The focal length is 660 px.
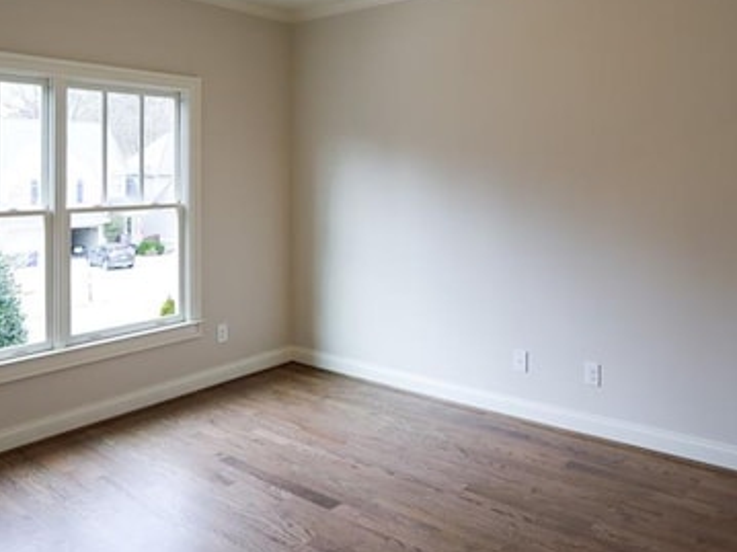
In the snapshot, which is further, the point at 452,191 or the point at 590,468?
the point at 452,191

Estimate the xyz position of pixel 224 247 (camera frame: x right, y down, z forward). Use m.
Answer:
(-1.04, -0.22, 4.90)

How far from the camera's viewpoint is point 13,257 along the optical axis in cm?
386

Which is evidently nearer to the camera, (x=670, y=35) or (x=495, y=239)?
(x=670, y=35)

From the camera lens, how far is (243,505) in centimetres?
312

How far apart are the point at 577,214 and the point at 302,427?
208cm

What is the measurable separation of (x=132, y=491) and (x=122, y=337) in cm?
132

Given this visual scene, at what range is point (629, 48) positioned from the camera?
3.45 meters

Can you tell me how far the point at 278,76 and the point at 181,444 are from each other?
285cm

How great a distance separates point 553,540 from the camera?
2747 mm

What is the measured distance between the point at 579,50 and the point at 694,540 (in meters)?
2.58

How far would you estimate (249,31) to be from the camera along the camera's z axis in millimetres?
4886

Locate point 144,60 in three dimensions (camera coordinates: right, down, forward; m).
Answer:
(-1.43, -1.39, 4.26)

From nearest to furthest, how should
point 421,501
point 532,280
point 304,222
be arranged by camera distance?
point 421,501 → point 532,280 → point 304,222

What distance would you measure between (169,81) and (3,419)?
2.27 m

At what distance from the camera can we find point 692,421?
3441mm

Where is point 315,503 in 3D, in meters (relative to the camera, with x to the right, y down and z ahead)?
(-0.24, 1.05, 3.12)

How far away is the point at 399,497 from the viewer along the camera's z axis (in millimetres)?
3168

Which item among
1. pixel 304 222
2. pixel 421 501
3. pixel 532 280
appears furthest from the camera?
pixel 304 222

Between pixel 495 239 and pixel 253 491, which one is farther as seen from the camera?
pixel 495 239

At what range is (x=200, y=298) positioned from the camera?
4758 millimetres

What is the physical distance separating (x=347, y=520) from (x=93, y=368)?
2.11 m

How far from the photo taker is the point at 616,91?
3.52 meters
